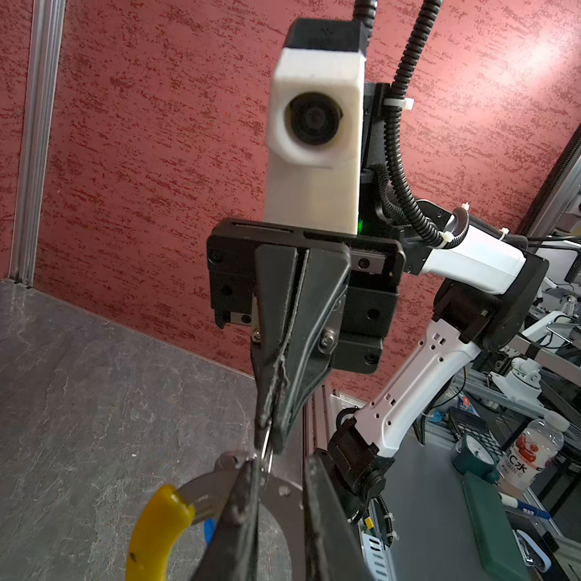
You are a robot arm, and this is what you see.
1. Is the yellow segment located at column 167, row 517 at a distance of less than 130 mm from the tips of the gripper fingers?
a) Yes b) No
a
